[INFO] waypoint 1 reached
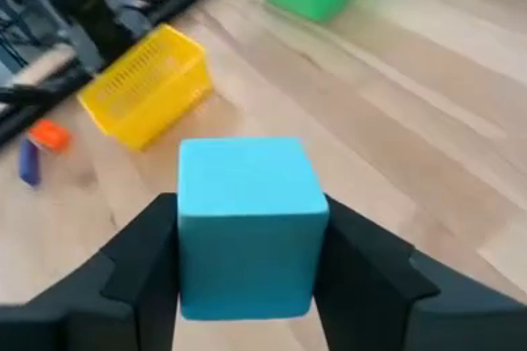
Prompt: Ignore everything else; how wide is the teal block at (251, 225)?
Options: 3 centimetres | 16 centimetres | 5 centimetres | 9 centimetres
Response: 3 centimetres

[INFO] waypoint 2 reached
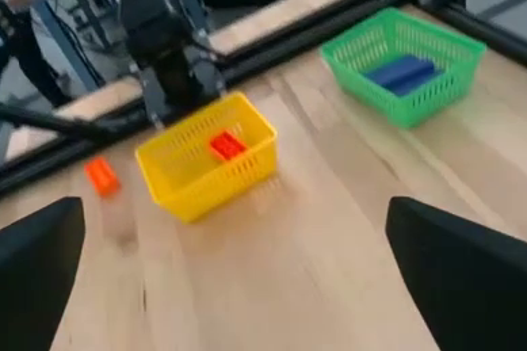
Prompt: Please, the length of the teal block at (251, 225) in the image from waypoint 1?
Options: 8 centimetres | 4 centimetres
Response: 4 centimetres

